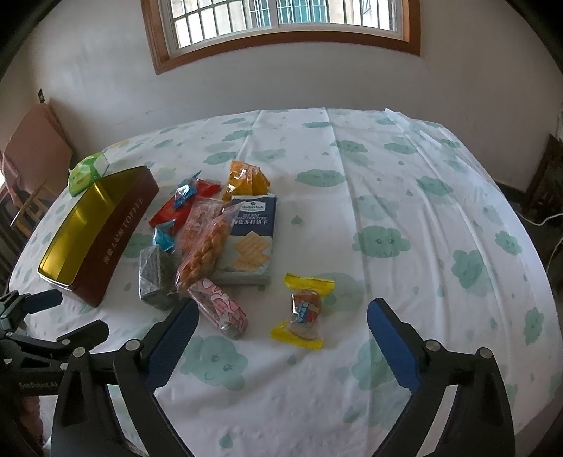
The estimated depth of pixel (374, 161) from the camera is 32 cm.
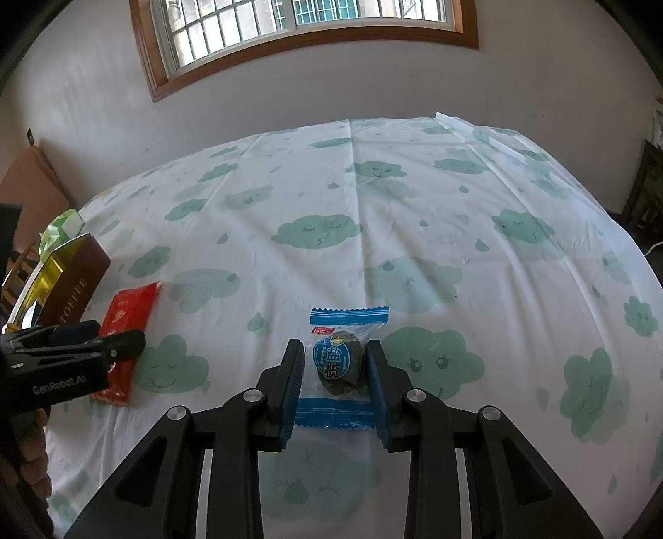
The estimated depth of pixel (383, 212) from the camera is 20 cm.
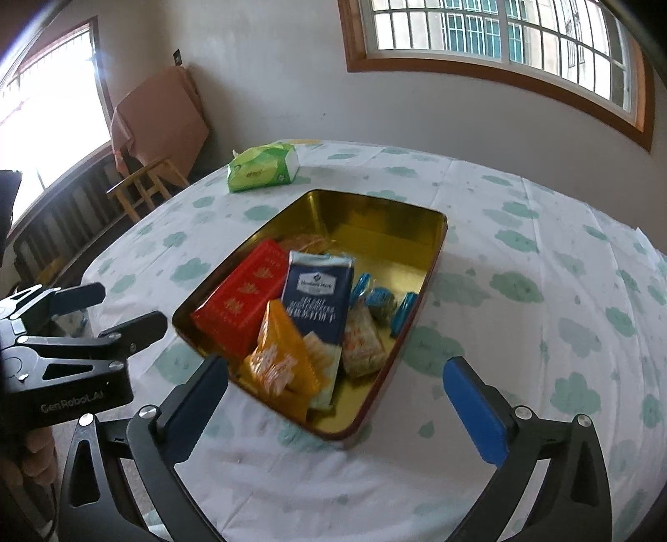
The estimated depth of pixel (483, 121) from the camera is 88 cm.
